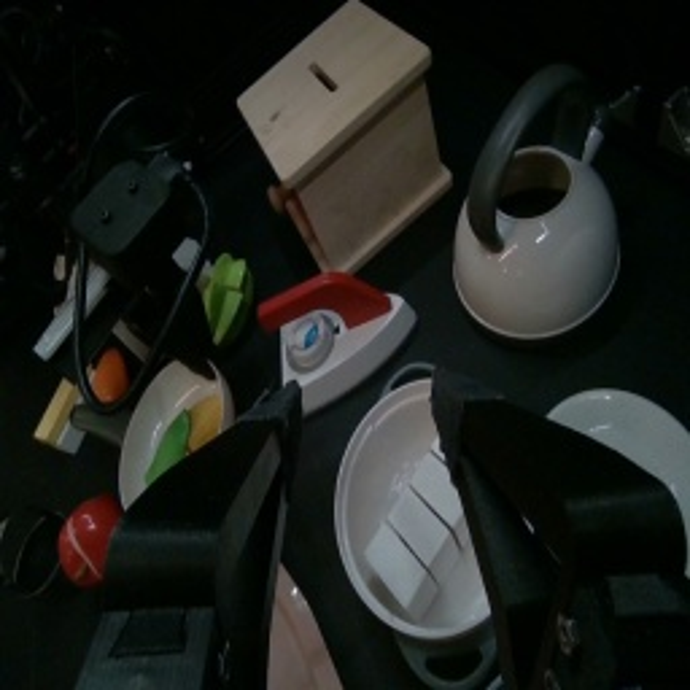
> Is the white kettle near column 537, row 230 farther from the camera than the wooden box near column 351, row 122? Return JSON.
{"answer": false}
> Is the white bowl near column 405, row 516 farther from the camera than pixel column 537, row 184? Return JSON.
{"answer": false}
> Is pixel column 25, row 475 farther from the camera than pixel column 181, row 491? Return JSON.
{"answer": true}
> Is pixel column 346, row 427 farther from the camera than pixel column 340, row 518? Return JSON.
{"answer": true}
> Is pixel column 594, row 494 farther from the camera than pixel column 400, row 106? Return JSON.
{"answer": false}
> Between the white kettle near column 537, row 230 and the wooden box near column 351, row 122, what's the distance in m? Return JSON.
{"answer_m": 0.180}
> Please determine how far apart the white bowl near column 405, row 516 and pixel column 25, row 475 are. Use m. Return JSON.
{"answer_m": 0.495}
